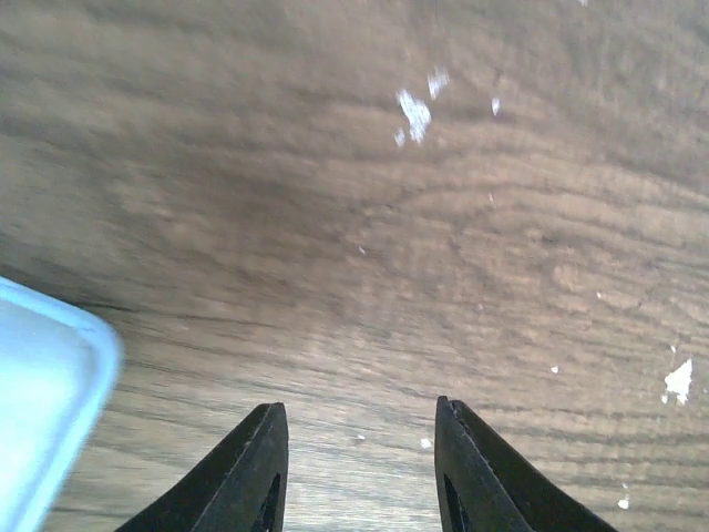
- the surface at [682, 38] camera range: 18.2 centimeters
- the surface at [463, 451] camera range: 7.3 centimeters
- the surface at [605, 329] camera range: 17.6 centimeters
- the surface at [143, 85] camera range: 12.6 centimeters
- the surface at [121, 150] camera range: 12.5 centimeters
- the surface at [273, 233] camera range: 13.8 centimeters
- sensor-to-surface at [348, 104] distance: 14.3 centimeters
